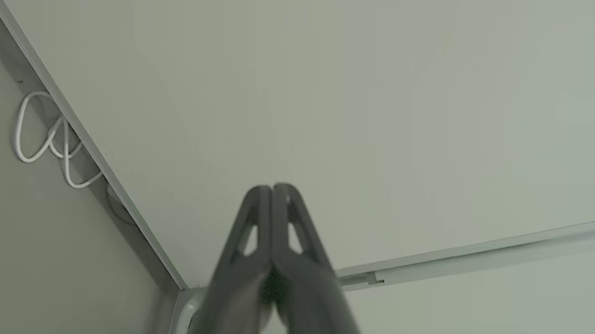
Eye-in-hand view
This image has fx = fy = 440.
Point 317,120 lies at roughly 28.9 inches from the camera.
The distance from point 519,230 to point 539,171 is 5.7 inches.
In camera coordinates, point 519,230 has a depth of 34.0 inches.
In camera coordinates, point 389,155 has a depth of 30.4 inches.
